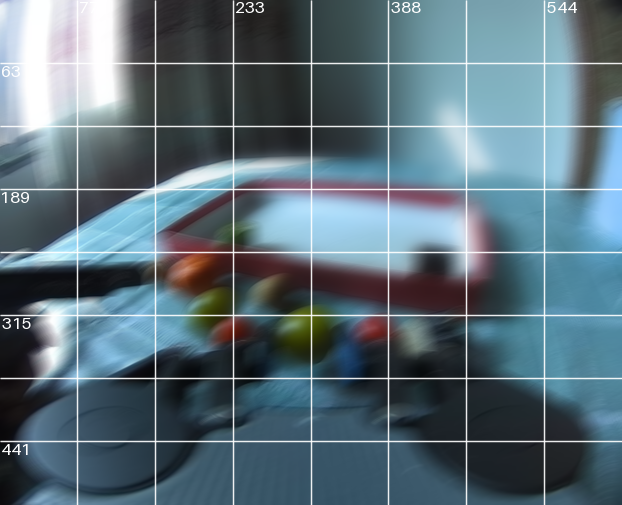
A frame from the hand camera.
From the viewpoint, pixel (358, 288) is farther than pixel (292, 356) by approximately 8 cm.
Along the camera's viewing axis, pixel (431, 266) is 21 cm out.
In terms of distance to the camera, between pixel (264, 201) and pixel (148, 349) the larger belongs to pixel (264, 201).
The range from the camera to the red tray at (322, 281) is 22 cm.
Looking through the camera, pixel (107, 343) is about 19 cm away.
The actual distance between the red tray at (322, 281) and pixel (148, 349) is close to 14 cm.
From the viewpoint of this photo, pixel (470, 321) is 19 cm away.
